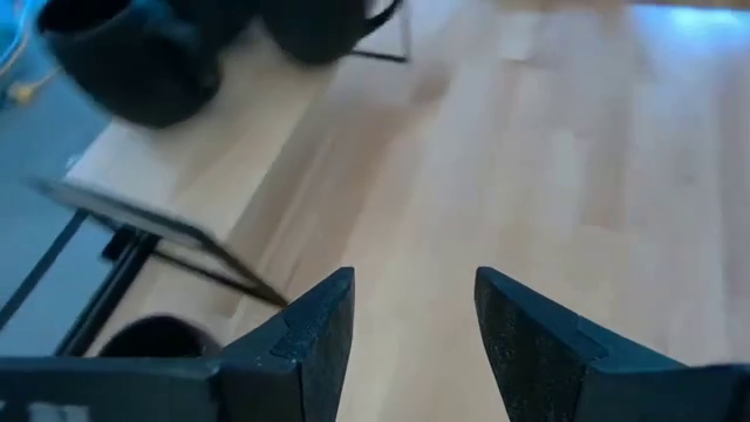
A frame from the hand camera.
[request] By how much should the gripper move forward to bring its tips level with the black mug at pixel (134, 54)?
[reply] About 202 mm.
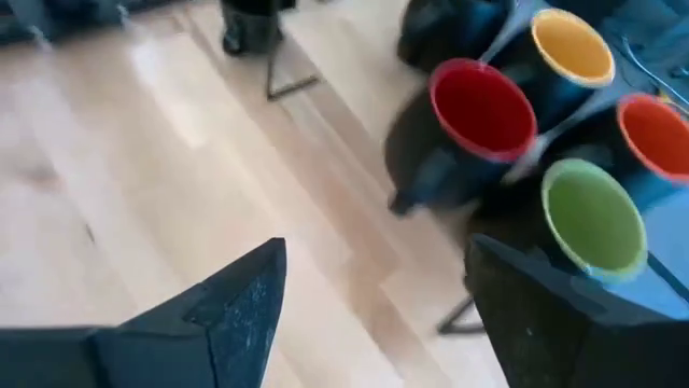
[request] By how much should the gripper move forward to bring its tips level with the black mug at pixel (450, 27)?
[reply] About 276 mm.
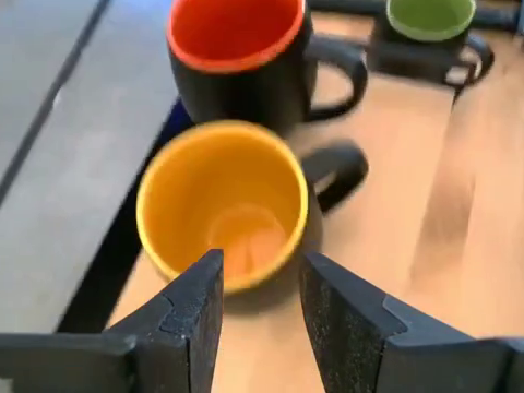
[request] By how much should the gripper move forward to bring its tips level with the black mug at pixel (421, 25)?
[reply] About 320 mm.
